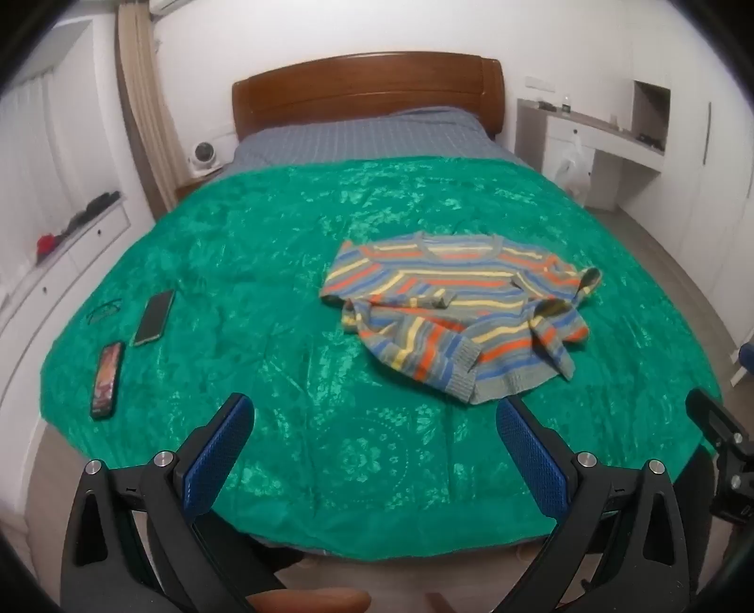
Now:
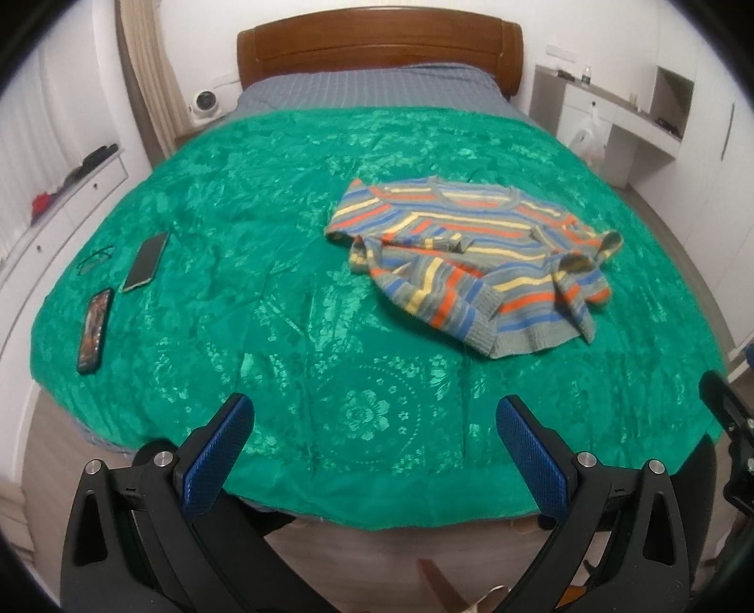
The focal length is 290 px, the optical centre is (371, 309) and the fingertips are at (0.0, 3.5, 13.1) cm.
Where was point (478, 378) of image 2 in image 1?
[460, 423]
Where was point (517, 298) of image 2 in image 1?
[495, 347]
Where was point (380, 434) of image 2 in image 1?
[373, 476]
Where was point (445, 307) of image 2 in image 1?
[426, 362]
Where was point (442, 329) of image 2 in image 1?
[424, 382]
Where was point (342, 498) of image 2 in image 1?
[341, 533]
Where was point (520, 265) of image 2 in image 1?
[498, 316]
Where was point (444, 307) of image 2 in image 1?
[425, 363]
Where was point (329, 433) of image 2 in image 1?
[328, 476]
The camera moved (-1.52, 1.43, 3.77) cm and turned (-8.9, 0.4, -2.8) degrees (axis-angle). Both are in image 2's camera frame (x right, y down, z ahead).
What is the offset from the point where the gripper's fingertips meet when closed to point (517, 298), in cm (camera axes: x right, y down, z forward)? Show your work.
Same point in image 1: (495, 347)
Lens distortion: too large to triangulate
Depth by eye ≈ 29.5 cm
Right of the camera ≈ 16.3 cm
Down from the camera ≈ -1.2 cm
From the fingertips = (right, down, depth) − fingertips = (16.3, -1.2, 29.5) − (0.0, 3.5, 13.1) = (16.3, -4.7, 16.4) cm
Between the fingers? no
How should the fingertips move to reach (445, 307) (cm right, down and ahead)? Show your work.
Same point in image 1: (426, 362)
Lens distortion: small
Without the rotation = (426, 362) rotated by (8.9, -0.4, 2.8) degrees = (421, 319)
Parallax in x = 421 − 445 = -24 px
Pixels from centre = 421 − 371 = 50 px
Depth = (focal length × move right − pixels from centre × move ahead) ÷ parallax = (290 × (-1.52) − 50 × 3.77) ÷ (-24) = (-440.8 − 188.5) ÷ (-24) = -629.3 ÷ (-24) = 26.2 cm
Right of the camera = (x − centre x) × depth ÷ focal length = (445 − 371) × 26.2 ÷ 290 = 6.7 cm
Down from the camera = (y − centre y) × depth ÷ focal length = (307 − 309) × 26.2 ÷ 290 = -0.2 cm
From the fingertips = (right, down, depth) − fingertips = (6.7, -0.2, 26.2) − (0.0, 3.5, 13.1) = (6.7, -3.7, 13.1) cm
Between the fingers? no
